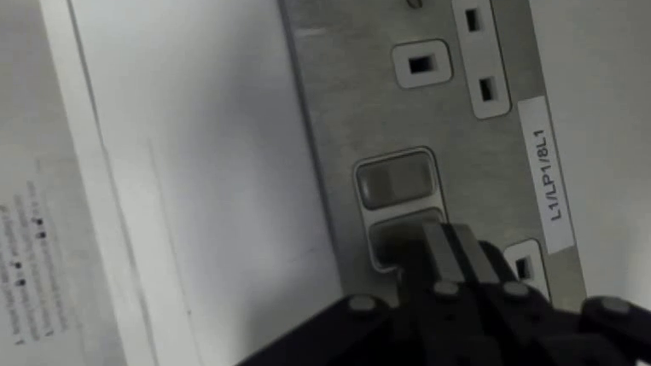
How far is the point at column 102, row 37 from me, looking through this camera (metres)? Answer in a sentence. The point at column 102, row 37 lies at roughly 0.143 metres from the camera.
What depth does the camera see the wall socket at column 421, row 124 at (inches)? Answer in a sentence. The range from the camera to the wall socket at column 421, row 124 is 6.9 inches.
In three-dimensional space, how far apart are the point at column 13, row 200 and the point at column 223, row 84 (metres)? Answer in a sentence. The point at column 13, row 200 and the point at column 223, row 84 are 0.057 metres apart.
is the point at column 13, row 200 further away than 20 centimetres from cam No
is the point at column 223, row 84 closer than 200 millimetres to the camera Yes
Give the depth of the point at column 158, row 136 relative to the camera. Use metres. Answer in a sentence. The depth of the point at column 158, row 136 is 0.147 metres.
